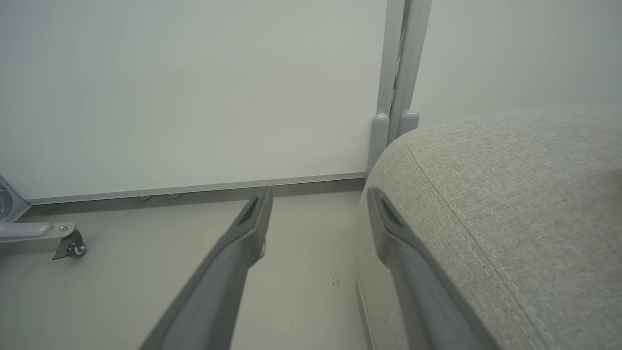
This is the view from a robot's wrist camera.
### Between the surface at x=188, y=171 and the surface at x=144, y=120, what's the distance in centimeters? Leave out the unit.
15

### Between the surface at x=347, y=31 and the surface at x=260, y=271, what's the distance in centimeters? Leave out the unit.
49

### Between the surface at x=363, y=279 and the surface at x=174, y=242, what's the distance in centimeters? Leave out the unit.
47

